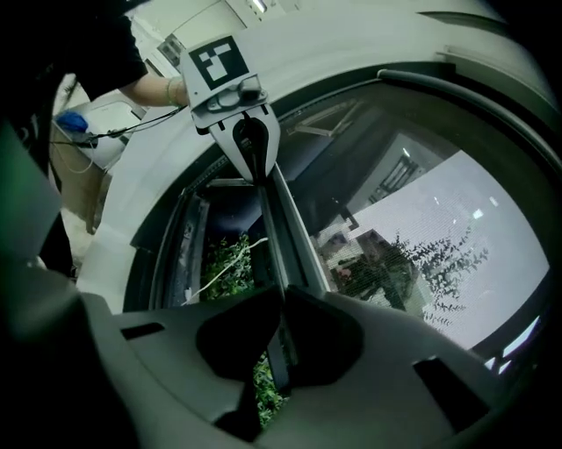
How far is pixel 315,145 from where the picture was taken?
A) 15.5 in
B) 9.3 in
A) 15.5 in
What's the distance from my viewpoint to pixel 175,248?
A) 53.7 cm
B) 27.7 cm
B) 27.7 cm
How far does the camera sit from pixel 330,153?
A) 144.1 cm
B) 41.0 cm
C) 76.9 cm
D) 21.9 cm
B) 41.0 cm
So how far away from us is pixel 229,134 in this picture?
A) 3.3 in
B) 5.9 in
B) 5.9 in
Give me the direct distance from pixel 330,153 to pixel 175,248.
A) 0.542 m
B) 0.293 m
A) 0.542 m
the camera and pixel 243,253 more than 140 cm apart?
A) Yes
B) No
B) No
